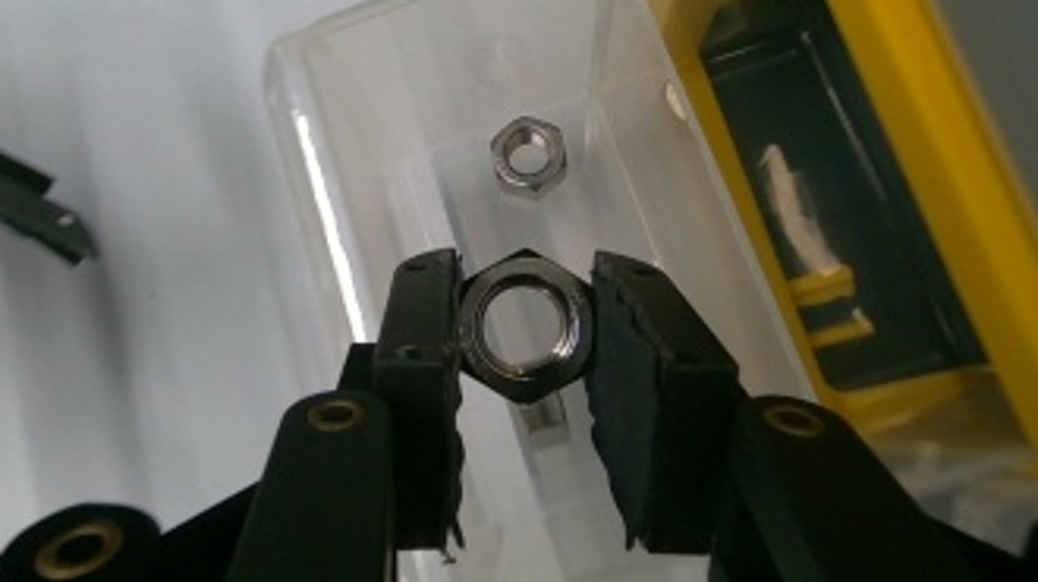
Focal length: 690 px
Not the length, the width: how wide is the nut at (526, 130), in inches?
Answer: 0.8 inches or so.
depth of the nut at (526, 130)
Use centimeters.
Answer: The camera is 20.0 centimeters from the nut at (526, 130).
